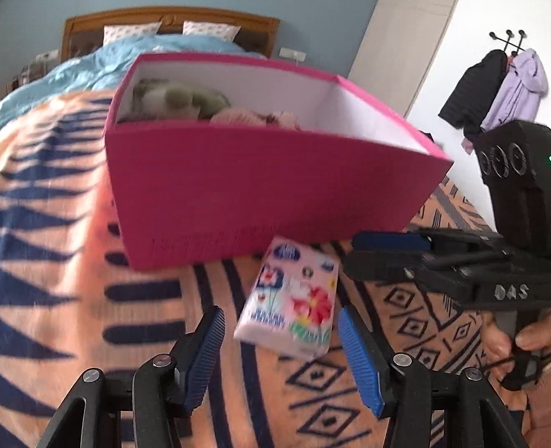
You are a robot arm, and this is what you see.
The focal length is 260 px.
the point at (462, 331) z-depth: 19 cm.
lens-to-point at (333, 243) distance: 23 cm.
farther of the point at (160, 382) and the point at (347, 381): The point at (347, 381).
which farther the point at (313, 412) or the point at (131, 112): The point at (131, 112).
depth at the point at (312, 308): 15 cm.
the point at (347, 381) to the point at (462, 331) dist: 15 cm.
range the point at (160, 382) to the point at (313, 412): 10 cm.
